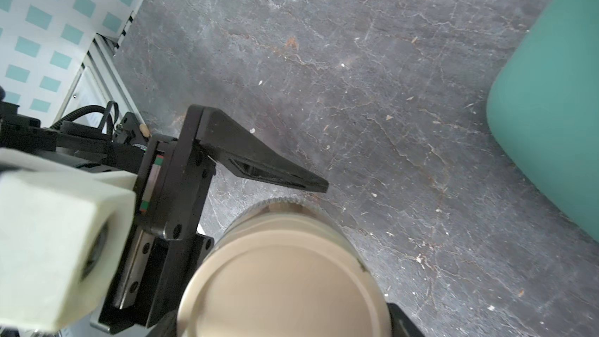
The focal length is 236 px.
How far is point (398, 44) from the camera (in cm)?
24.0
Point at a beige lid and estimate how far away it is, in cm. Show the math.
Pixel: (283, 320)
Opposite edges: (179, 305), (387, 305)
Span in the image = 387 − 179 = 208 px
Actual span ≈ 7.6 cm
Depth = focal length × actual span / span in the image = 236 × 7.6 / 208 = 8.6 cm
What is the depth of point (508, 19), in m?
0.203
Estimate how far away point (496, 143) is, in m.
0.207
